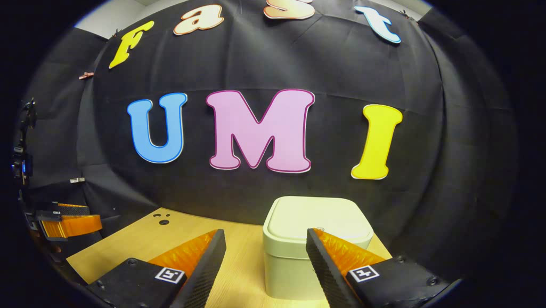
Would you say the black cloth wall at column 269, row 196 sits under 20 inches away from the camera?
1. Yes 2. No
2
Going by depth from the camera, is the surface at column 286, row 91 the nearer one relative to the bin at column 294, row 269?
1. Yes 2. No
2
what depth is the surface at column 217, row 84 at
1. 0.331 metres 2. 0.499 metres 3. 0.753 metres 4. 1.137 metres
2
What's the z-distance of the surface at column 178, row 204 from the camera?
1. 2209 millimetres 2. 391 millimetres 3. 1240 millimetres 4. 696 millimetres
4
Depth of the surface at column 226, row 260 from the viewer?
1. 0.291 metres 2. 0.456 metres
2
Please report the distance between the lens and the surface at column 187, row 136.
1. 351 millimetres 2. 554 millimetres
2
